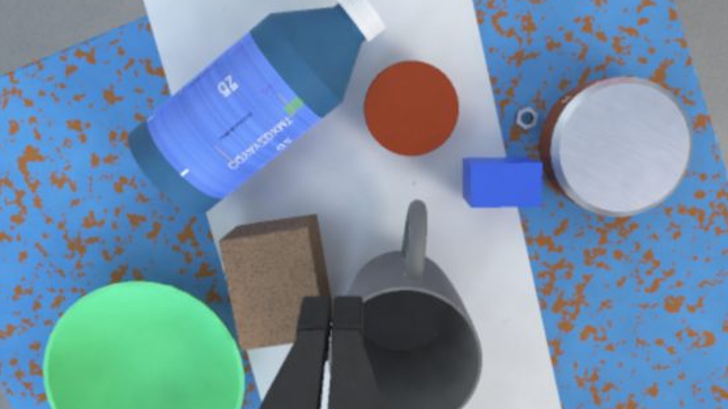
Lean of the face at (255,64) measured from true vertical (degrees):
71
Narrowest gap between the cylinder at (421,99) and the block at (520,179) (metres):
0.02
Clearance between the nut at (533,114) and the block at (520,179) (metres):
0.02
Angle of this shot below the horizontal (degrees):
79
